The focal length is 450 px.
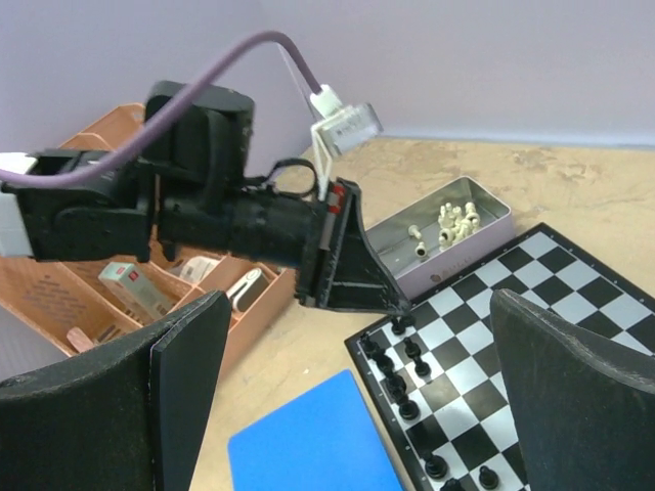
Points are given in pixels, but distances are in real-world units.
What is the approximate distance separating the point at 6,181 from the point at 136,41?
56.0 cm

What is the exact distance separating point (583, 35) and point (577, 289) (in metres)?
0.343

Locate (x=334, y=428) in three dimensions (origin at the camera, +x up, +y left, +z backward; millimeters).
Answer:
(-189, -8, -457)

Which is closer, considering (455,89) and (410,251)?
(410,251)

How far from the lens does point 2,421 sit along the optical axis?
0.059 meters

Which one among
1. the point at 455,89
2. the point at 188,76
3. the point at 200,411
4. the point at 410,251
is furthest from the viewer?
the point at 188,76

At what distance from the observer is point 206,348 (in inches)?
5.10

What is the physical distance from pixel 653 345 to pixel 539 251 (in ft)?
0.520

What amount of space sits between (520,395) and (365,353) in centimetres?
38.5

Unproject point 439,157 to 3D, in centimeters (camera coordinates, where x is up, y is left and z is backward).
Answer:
(15.2, -19.3, -75.2)

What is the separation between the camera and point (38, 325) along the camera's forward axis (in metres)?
0.647

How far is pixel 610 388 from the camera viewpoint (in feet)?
0.239

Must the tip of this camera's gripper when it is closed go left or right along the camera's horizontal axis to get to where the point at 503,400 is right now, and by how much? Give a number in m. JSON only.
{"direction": "right", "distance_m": 0.149}

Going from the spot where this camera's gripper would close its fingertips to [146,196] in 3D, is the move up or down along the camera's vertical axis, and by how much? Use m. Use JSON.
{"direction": "up", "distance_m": 0.051}

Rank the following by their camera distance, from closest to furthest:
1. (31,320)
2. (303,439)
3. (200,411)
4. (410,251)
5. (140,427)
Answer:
1. (140,427)
2. (200,411)
3. (303,439)
4. (410,251)
5. (31,320)

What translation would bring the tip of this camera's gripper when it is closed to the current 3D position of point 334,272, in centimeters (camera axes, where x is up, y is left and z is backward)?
(-0.3, 0.5, -19.6)

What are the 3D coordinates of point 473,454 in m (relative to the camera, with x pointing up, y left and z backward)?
(-0.179, -0.125, -0.366)

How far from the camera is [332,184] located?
0.321 m

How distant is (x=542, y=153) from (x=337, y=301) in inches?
18.03

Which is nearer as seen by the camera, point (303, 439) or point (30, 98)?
point (303, 439)

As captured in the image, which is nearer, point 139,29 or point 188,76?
point 139,29

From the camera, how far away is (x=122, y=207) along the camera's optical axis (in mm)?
311

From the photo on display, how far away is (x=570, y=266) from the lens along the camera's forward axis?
458mm

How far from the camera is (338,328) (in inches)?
22.13

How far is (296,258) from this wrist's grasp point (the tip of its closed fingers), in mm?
195

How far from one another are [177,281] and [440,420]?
16.00 inches

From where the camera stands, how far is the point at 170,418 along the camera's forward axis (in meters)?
0.107
